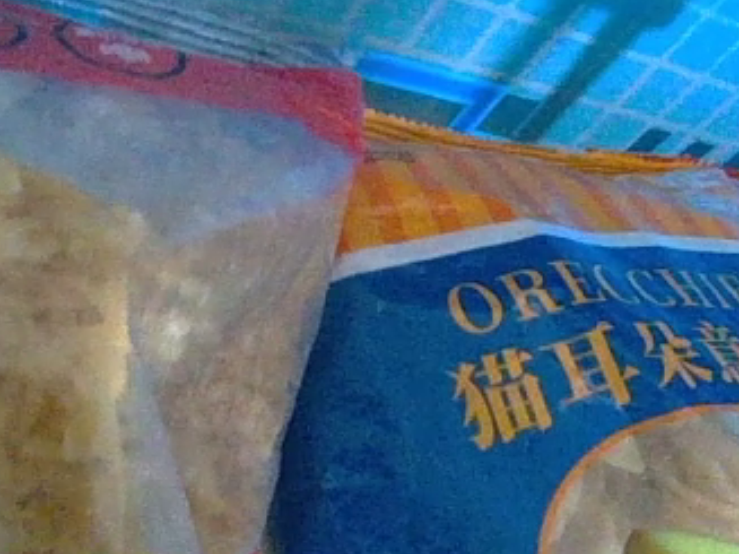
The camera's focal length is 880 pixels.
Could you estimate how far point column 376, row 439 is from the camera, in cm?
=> 16.6 cm
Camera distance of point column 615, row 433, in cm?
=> 17.6 cm
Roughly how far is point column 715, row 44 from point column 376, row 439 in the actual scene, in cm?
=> 40.4 cm
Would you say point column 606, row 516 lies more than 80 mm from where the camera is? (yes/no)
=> yes
